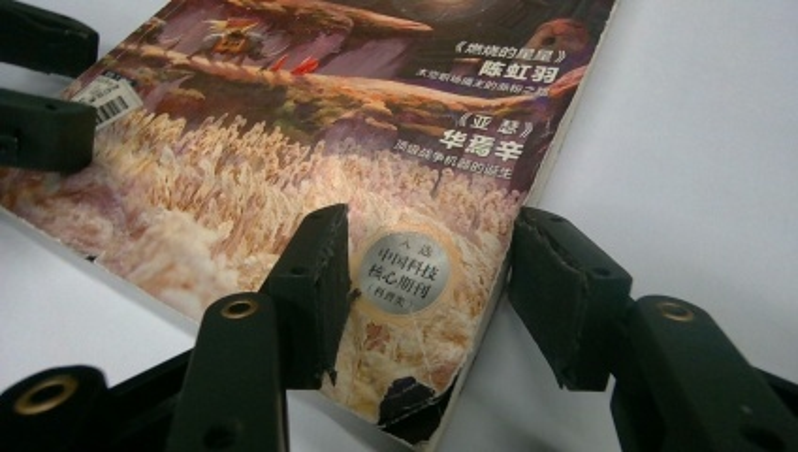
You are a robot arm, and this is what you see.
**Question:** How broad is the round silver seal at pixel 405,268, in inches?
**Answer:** 0.8

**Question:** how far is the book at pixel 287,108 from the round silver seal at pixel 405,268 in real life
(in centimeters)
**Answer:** 7.4

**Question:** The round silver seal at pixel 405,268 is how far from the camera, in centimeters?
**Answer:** 9.4

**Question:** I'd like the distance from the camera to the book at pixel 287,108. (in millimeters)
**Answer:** 135

